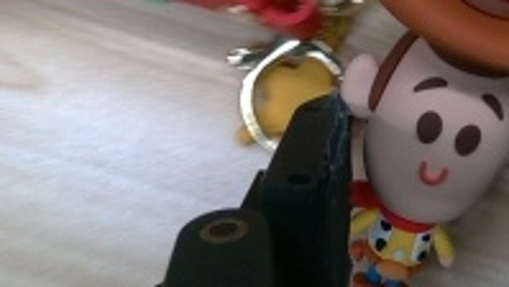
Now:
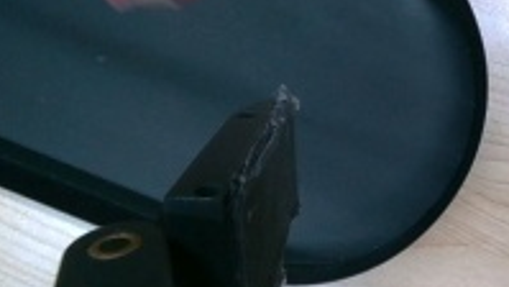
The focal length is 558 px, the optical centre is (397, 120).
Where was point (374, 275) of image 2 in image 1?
out of view
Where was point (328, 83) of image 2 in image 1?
out of view
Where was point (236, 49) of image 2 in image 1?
out of view
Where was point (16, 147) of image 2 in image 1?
out of view
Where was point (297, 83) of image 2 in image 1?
out of view
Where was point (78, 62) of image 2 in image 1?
out of view
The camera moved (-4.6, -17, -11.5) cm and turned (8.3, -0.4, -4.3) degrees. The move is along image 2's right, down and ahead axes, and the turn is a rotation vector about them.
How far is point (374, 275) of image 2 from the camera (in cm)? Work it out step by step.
In image 1: out of view, so can't triangulate
Depth ~ 24.0 cm
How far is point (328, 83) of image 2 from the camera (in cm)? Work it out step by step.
In image 1: out of view, so can't triangulate
Depth ~ 24.2 cm
